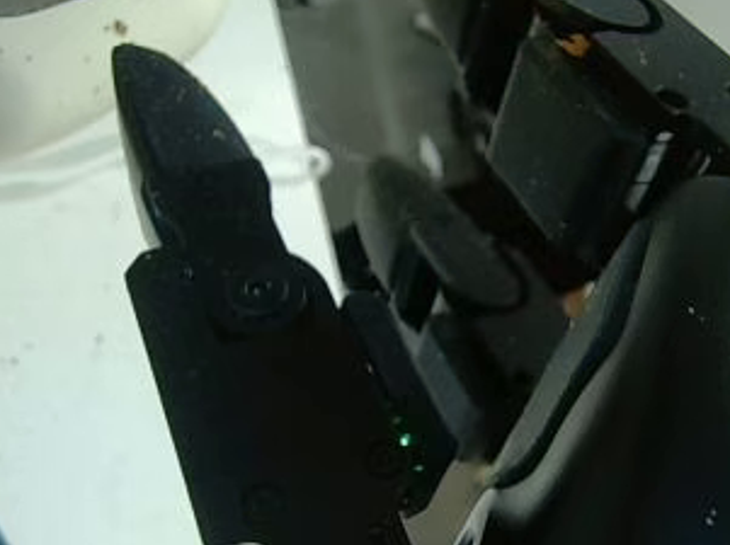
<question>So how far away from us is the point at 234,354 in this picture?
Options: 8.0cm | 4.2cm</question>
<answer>8.0cm</answer>
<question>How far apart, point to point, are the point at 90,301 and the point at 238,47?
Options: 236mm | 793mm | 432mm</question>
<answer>236mm</answer>
